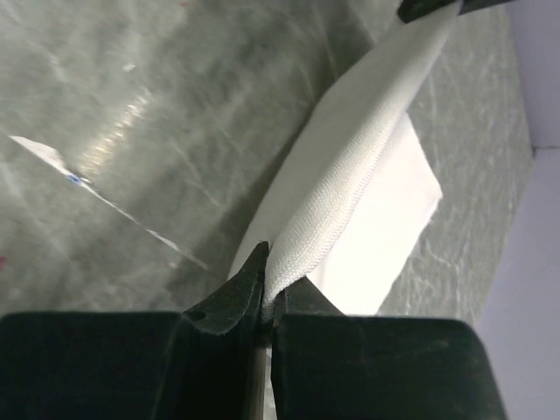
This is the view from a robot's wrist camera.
the point at x=241, y=80 distance from viewpoint:
0.20 metres
the point at x=24, y=133–the point at x=241, y=80 distance:
0.11 metres
range to the point at x=81, y=181:
0.15 metres
the point at x=24, y=133 distance from viewpoint:
0.13 metres
